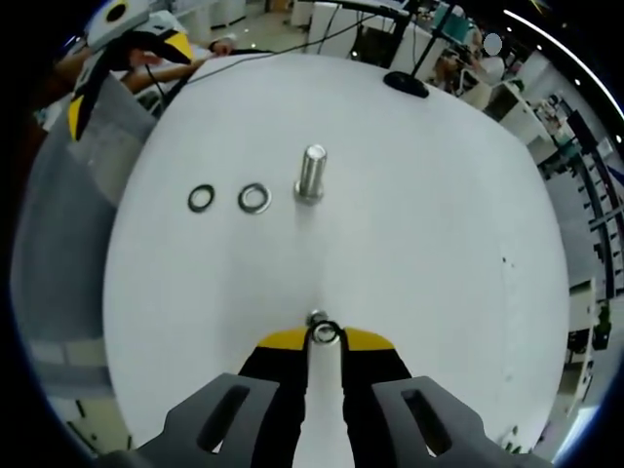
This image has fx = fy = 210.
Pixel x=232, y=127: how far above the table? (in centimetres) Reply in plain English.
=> Measured up from the table, pixel x=232, y=127 is at 0.0 centimeters.
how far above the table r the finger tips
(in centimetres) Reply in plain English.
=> The tool tip's height over the table is 5.4 centimeters.
